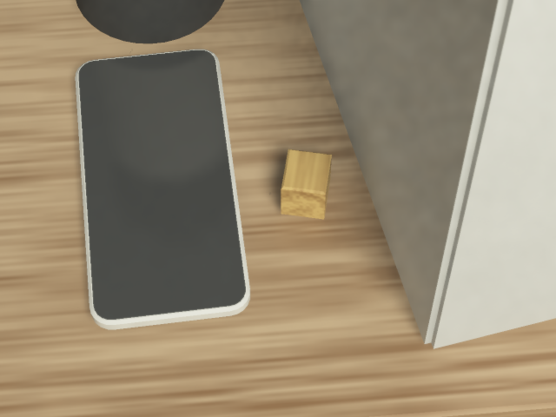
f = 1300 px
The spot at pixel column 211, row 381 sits 0.614 m from the camera.
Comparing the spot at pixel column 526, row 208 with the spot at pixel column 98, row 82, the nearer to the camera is the spot at pixel column 526, row 208.
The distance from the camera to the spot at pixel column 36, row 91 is 0.703 m.
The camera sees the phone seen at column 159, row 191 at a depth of 0.660 m.
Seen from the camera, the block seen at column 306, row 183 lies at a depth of 0.641 m.
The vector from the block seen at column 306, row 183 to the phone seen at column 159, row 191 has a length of 0.076 m.
